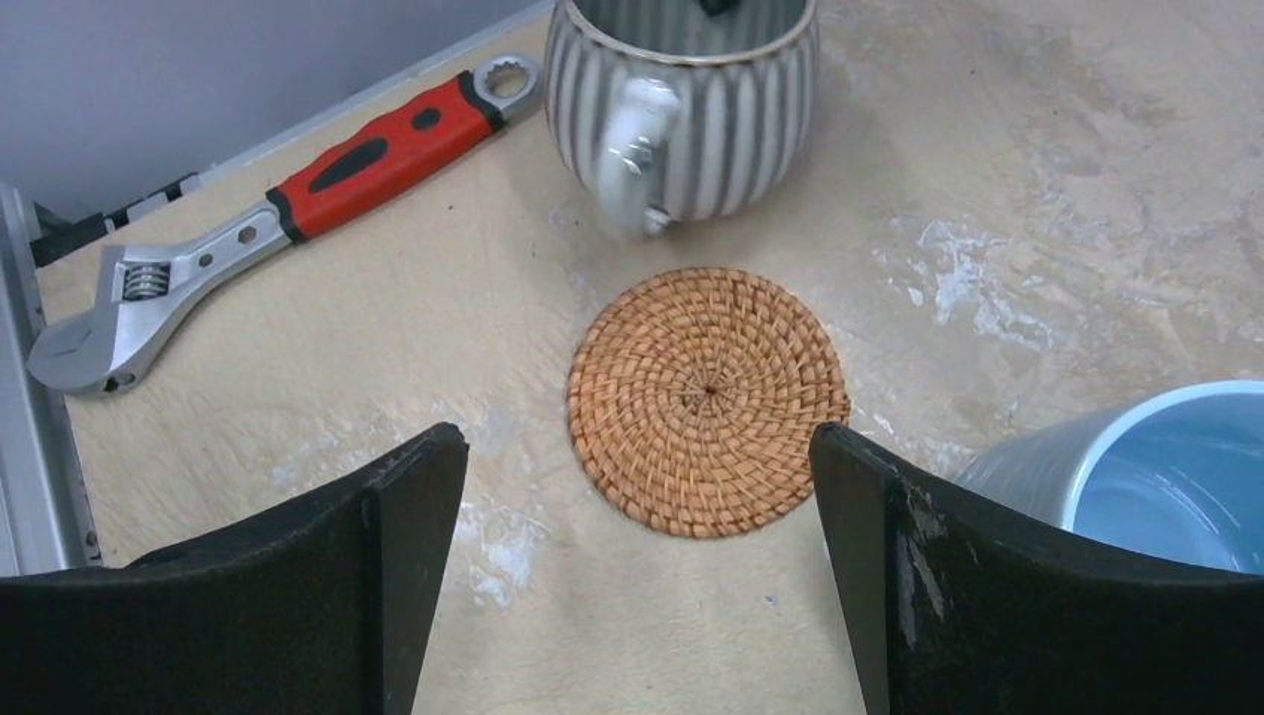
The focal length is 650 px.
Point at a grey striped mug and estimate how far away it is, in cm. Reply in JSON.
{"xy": [681, 81], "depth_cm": 20.4}
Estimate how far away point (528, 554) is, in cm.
24.2
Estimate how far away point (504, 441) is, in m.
0.26
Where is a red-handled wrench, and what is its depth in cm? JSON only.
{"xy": [94, 353], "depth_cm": 26.8}
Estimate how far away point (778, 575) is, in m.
0.23
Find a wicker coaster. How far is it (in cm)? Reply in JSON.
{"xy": [704, 393], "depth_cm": 24.9}
